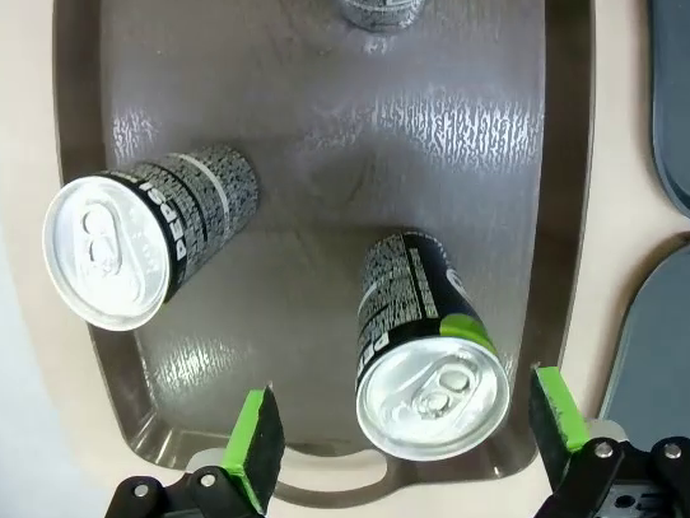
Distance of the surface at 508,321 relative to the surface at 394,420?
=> 143 mm
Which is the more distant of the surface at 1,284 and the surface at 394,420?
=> The surface at 1,284
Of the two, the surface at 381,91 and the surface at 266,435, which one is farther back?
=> The surface at 381,91
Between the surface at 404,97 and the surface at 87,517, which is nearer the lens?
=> The surface at 404,97
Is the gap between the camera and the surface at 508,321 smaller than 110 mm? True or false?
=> False
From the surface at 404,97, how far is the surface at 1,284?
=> 314 mm
